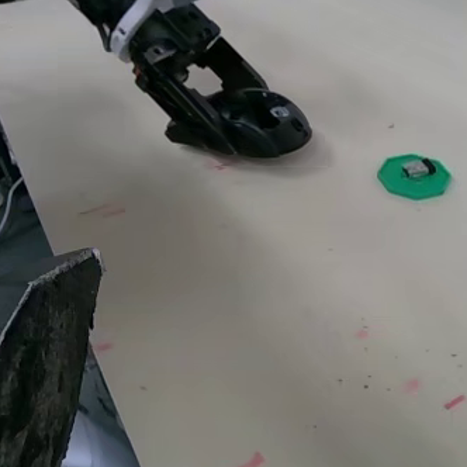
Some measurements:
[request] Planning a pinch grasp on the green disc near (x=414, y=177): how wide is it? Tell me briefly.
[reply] Around 4.5 centimetres, I'd say.
